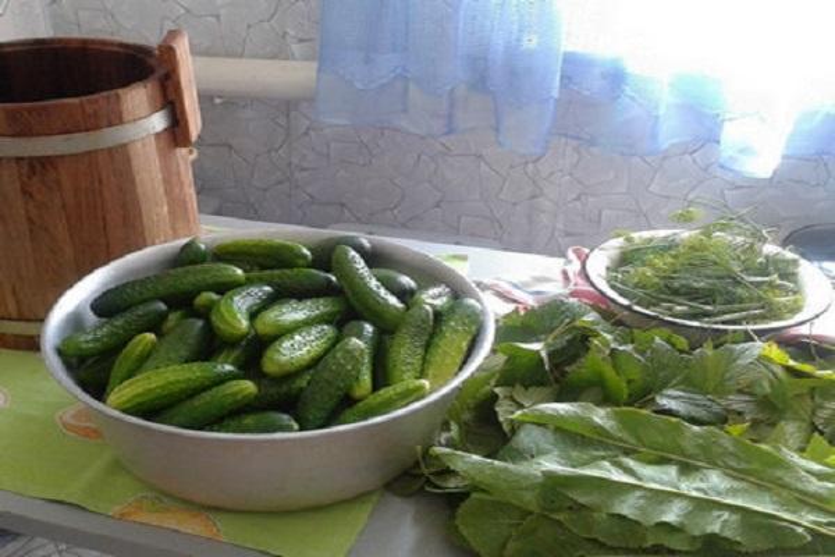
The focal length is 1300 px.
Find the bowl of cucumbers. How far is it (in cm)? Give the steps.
Pixel: (270, 361)
Endpoints: (49, 365), (487, 352)
Apparent size = √((487 - 49)² + (365 - 352)²) = 438 px
Actual size ≈ 38.1 cm
Depth = focal length · actual size / apparent size = 1300 · 38.1 / 438 = 113.1 cm
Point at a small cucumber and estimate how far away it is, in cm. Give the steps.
Pixel: (169, 287)
Endpoints: (91, 304), (242, 272)
Apparent size = √((242 - 91)² + (304 - 272)²) = 154 px
Actual size ≈ 14.3 cm
Depth = focal length · actual size / apparent size = 1300 · 14.3 / 154 = 120.7 cm
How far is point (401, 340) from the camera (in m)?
1.15
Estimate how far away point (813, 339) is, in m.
1.31
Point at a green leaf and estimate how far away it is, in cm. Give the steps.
Pixel: (632, 496)
Endpoints: (440, 457), (824, 529)
Apparent size = √((824 - 440)² + (529 - 457)²) = 391 px
Actual size ≈ 30.4 cm
Depth = focal length · actual size / apparent size = 1300 · 30.4 / 391 = 101.1 cm
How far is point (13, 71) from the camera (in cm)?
142.4
